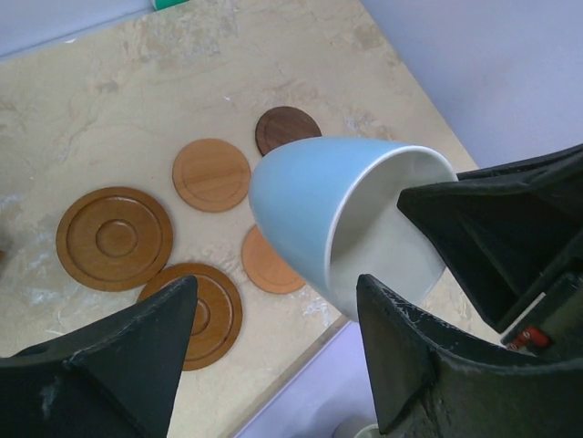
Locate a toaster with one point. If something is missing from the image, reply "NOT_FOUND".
NOT_FOUND
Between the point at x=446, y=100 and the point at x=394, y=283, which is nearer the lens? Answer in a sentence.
The closer one is the point at x=394, y=283.
